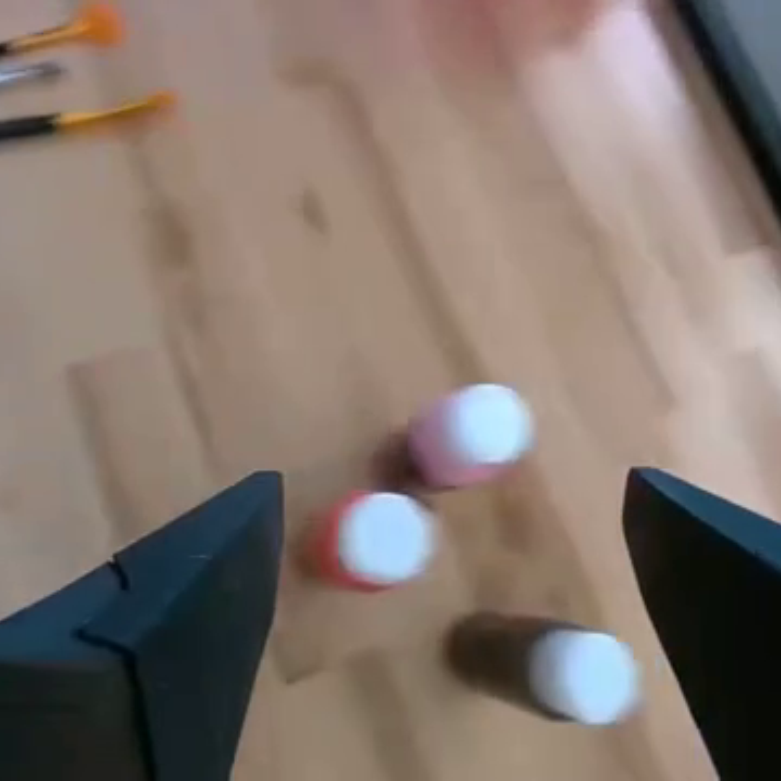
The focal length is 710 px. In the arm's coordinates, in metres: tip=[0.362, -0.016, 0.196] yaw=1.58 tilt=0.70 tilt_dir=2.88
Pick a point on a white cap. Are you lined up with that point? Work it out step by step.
White cap: at (584, 669)
Spot straight below the gripper: (361, 553)
Gap right in the picture ~ 0.071 m
Gap up in the picture ~ -0.035 m
Picture right, in the arm's axes = (cos(yaw), sin(yaw)) = (cos(1.58), sin(1.58)) = (-0.009, 1.000)
Picture up, in the arm's axes = (-sin(yaw), cos(yaw)) = (-1.000, -0.009)
Move = gap right * picture right + gap up * picture up = 0.071 * (-0.009, 1.000) + (-0.035) * (-1.000, -0.009) = (0.034, 0.071) m
Goal = tip + move = (0.362, -0.016) + (0.034, 0.071) = (0.396, 0.055) m
Distance to move = sqrt(0.034**2 + 0.071**2) = 0.079 m
Lined up (within 0.02 m)? 0.079 >= 0.02, so no
